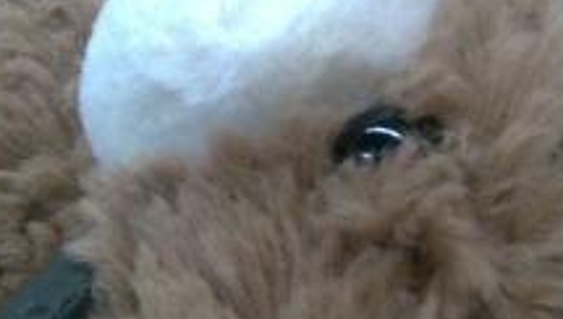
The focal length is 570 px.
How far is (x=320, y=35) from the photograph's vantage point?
0.07 m

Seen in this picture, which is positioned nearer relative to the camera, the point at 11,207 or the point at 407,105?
the point at 407,105

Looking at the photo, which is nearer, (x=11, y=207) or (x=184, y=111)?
(x=184, y=111)

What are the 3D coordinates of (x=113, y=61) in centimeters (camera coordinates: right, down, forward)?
(-2.4, -1.4, 8.7)

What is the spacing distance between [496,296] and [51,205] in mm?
77

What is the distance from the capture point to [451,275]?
0.198ft

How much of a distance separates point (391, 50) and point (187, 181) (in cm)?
3.2

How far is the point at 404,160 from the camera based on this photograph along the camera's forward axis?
68 millimetres

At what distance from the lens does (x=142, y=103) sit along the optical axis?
0.08m

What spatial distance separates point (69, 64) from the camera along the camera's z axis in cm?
11.1

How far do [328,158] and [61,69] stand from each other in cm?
6.2

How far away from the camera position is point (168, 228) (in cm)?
7.6

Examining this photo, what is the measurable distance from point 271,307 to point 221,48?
3.5cm

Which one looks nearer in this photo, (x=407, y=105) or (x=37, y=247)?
(x=407, y=105)

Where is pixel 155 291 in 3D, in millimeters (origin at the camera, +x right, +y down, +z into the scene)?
(-15, 16, 70)

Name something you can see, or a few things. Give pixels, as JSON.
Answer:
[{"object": "white snout", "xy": [257, 14]}]

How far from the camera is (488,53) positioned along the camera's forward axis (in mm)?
72

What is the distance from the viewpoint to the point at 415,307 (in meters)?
0.06
